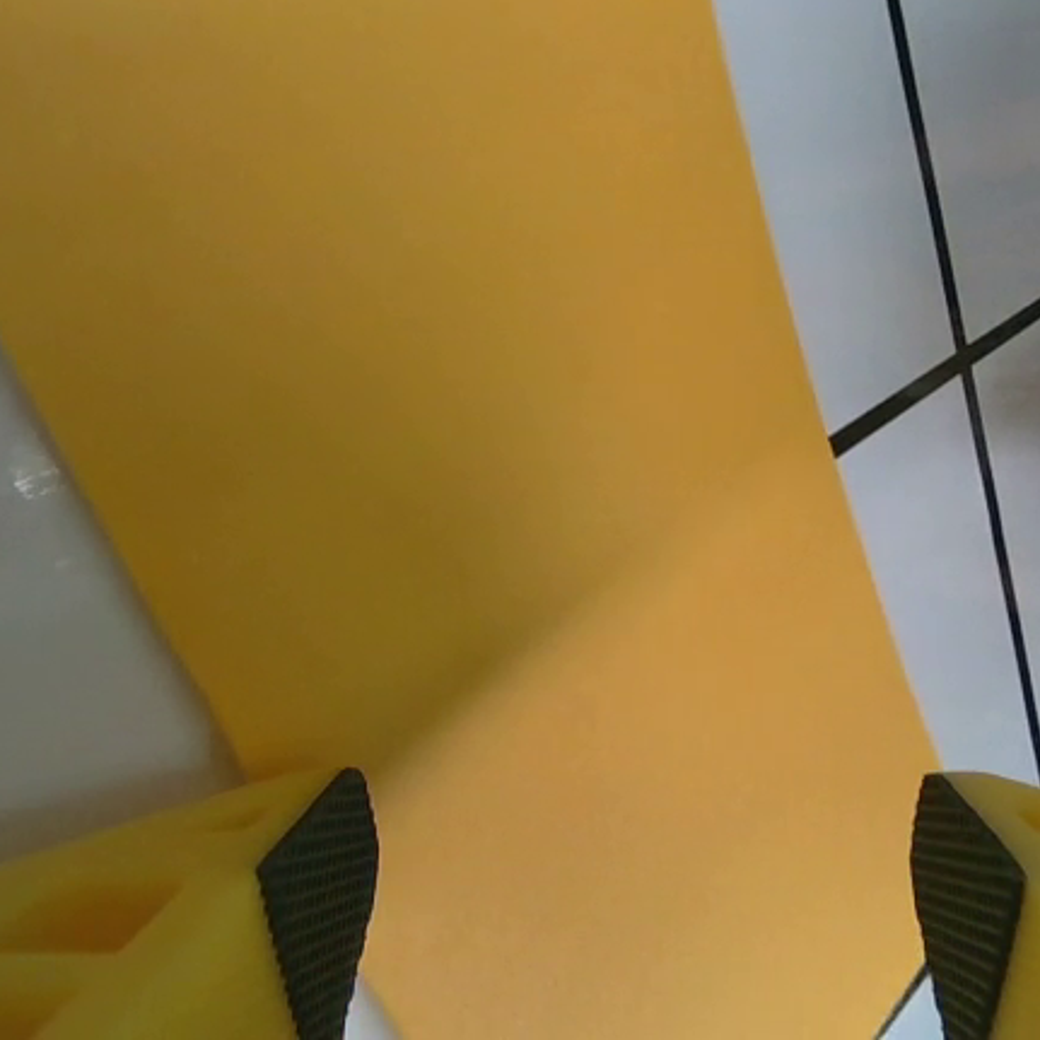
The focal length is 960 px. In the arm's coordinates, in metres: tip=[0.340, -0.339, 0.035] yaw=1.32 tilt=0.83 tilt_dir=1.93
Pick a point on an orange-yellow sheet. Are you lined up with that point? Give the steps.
Orange-yellow sheet: pixel (341, 201)
Spot straight below the gripper: (503, 753)
Gap right in the picture ≈ -0.020 m
Gap up in the picture ≈ 0.061 m
Picture right, in the arm's axes = (cos(yaw), sin(yaw)) = (cos(1.32), sin(1.32)) = (0.248, 0.969)
Picture up, in the arm's axes = (-sin(yaw), cos(yaw)) = (-0.969, 0.248)
Move = gap right × picture right + gap up × picture up = -0.020 × (0.248, 0.969) + 0.061 × (-0.969, 0.248) = (-0.064, -0.004) m
New position = tip + move = (0.340, -0.339) + (-0.064, -0.004) = (0.276, -0.343) m
Distance to move = √((-0.064)² + (-0.004)²) = 0.064 m
Lined up (within 0.02 m)? 0.064 ≥ 0.02, so no
